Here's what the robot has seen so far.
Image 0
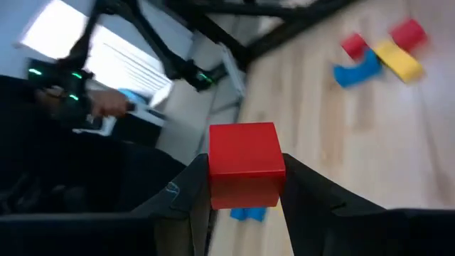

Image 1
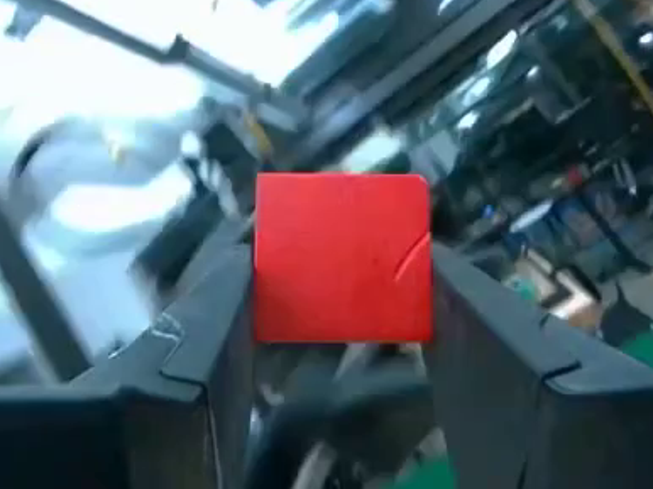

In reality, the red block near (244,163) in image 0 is 0.03 metres wide.
